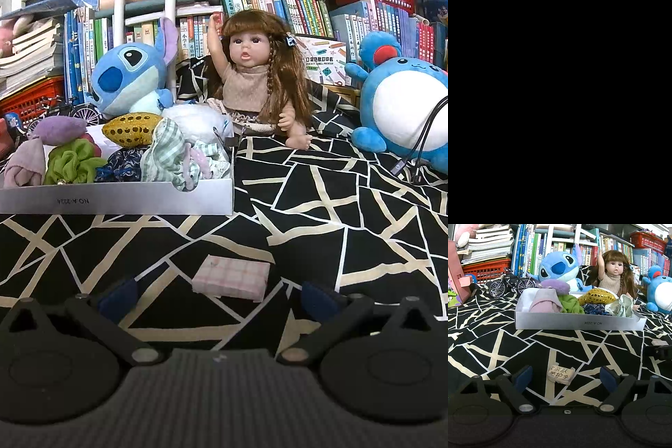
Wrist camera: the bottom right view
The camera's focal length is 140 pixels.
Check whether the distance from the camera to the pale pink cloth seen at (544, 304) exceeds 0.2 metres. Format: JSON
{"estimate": true}

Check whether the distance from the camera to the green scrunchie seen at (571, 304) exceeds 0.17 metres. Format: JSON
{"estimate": true}

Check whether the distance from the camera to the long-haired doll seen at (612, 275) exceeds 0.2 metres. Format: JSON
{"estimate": true}

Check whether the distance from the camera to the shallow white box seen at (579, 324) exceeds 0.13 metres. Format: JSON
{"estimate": true}

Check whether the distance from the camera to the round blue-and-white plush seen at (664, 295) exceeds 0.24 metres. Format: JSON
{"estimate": true}

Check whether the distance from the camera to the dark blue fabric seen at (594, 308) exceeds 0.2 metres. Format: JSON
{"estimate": true}

